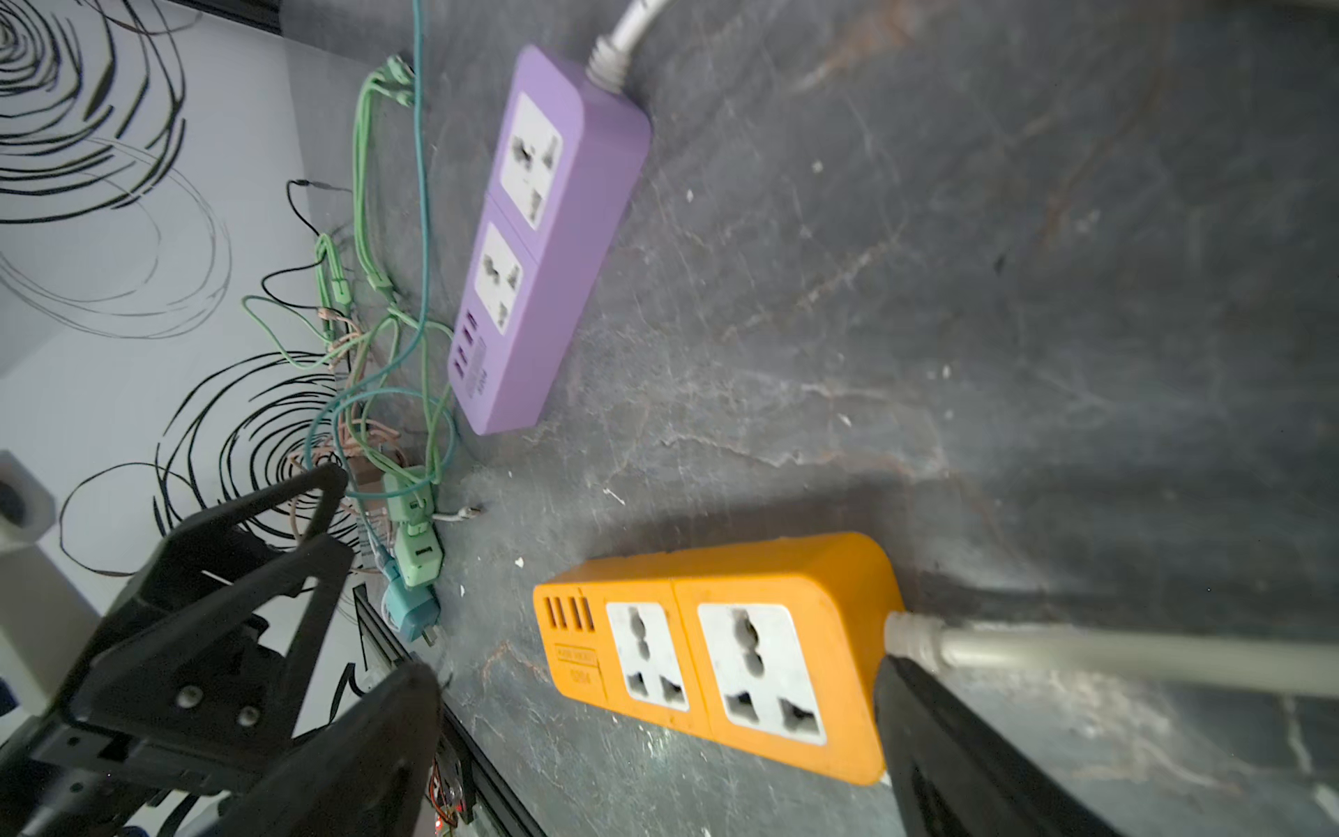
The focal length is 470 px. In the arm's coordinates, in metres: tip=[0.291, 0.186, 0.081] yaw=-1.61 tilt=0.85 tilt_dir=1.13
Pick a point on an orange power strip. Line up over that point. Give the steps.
Orange power strip: at (727, 643)
Spot straight below the gripper: (766, 598)
Gap right in the image ≈ -0.013 m
Gap up in the image ≈ -0.019 m
Image right, in the arm's axes = (cos(yaw), sin(yaw)) = (cos(-1.61), sin(-1.61)) = (-0.039, -0.999)
Image up, in the arm's axes = (-sin(yaw), cos(yaw)) = (0.999, -0.039)
Move = gap right × image right + gap up × image up = -0.013 × (-0.039, -0.999) + (-0.019) × (0.999, -0.039) = (-0.018, 0.014) m
Goal = tip + move = (0.291, 0.186) + (-0.018, 0.014) = (0.273, 0.200) m
Length of the move = √((-0.018)² + 0.014²) = 0.023 m
Lined up already (within 0.02 m)? 0.023 ≥ 0.02, so no
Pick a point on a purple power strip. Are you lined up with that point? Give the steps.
Purple power strip: at (574, 144)
Spot straight below the gripper: (766, 598)
Gap right in the image ≈ -0.078 m
Gap up in the image ≈ 0.123 m
Image right, in the arm's axes = (cos(yaw), sin(yaw)) = (cos(-1.61), sin(-1.61)) = (-0.039, -0.999)
Image up, in the arm's axes = (-sin(yaw), cos(yaw)) = (0.999, -0.039)
Move = gap right × image right + gap up × image up = -0.078 × (-0.039, -0.999) + 0.123 × (0.999, -0.039) = (0.126, 0.073) m
Goal = tip + move = (0.291, 0.186) + (0.126, 0.073) = (0.417, 0.259) m
Length of the move = √(0.126² + 0.073²) = 0.146 m
Lined up (within 0.02 m)? 0.146 ≥ 0.02, so no
